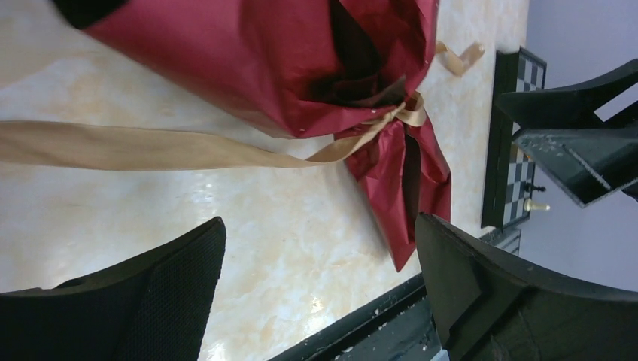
**how much do we shift the wrist sideways to center the fingers on the tan ribbon located at (43, 143)
Use metres. Just the number. Count right as positive.**
-0.147

**Do we move right or left to line up with the red paper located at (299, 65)?**
left

**Estimate how much forward motion is left before the fingertips draw even with the red paper. Use metres. Just the number.**
0.083

**How far in the gripper's pointing direction does the tan ribbon located at (43, 143) lie beyond the fingertips? Use metres. Just the number.**
0.041

